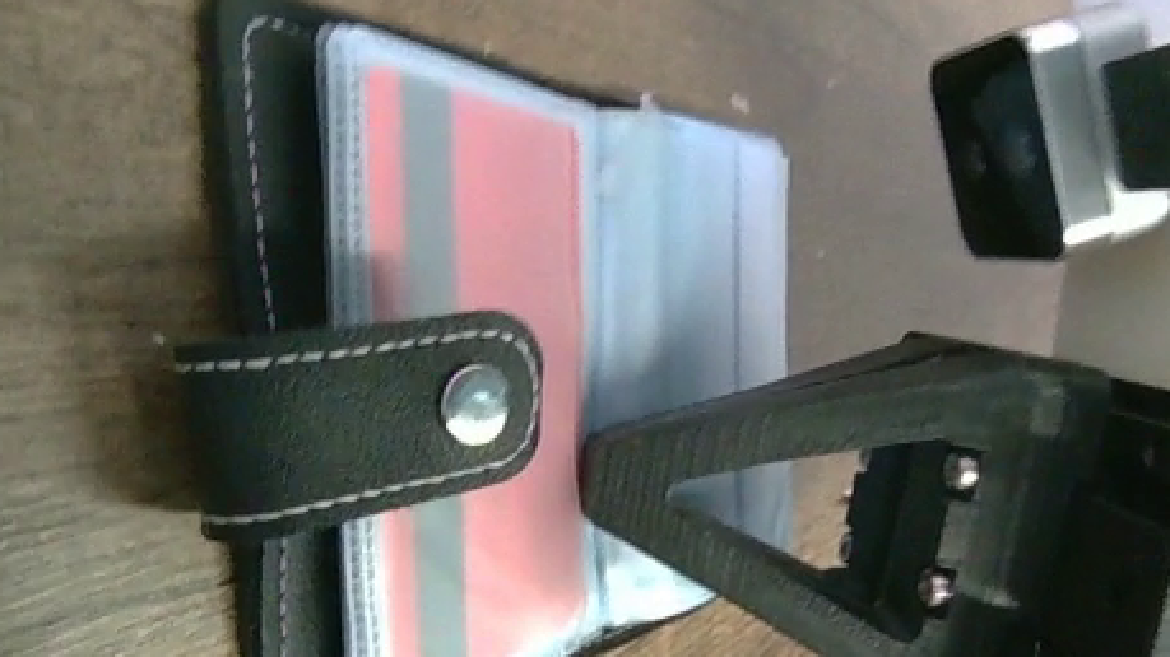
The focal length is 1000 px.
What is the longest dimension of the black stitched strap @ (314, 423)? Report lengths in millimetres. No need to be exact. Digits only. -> 40
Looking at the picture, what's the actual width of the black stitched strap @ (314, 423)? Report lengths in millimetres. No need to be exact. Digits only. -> 21
